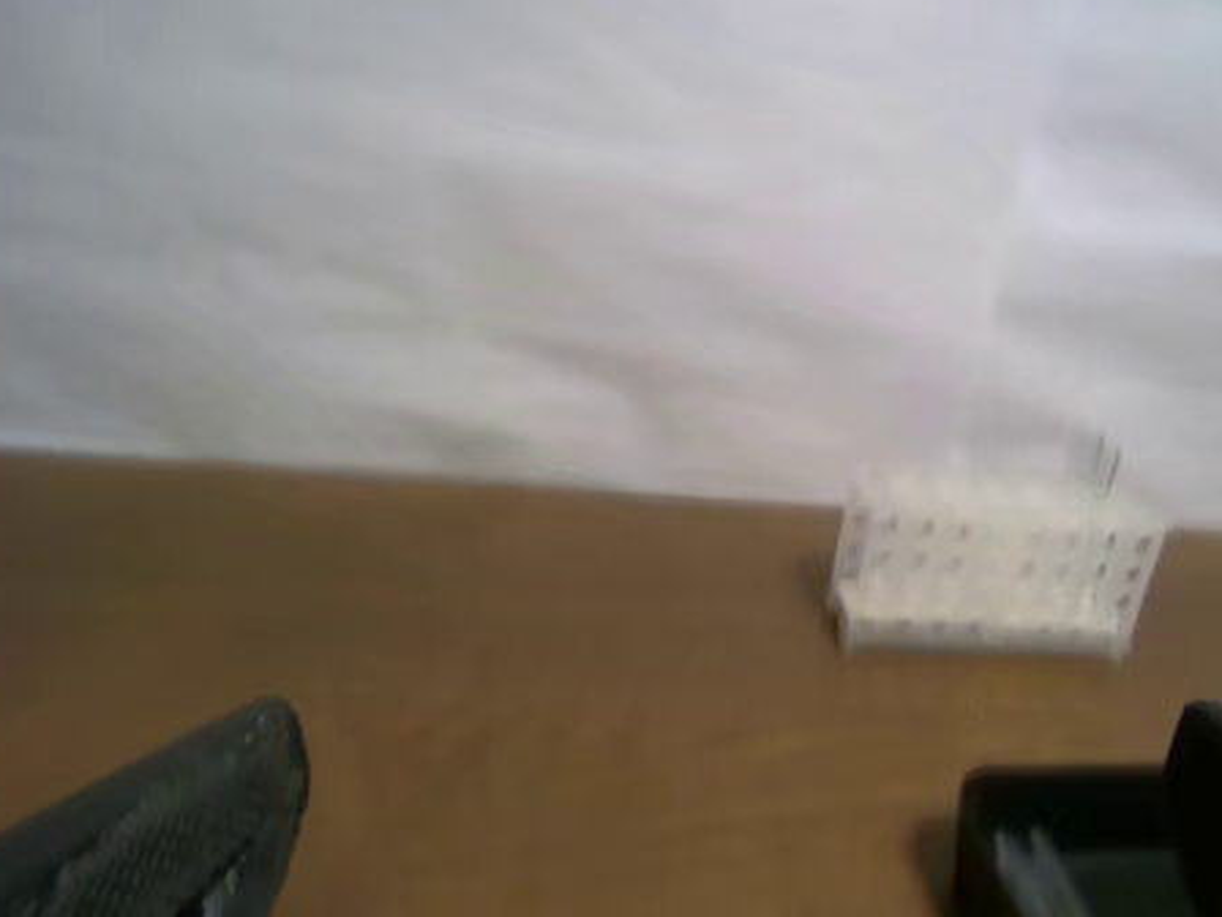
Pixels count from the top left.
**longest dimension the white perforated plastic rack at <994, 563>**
0.187 m

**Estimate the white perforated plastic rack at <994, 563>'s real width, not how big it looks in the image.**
0.100 m

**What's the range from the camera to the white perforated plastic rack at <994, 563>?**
0.510 m

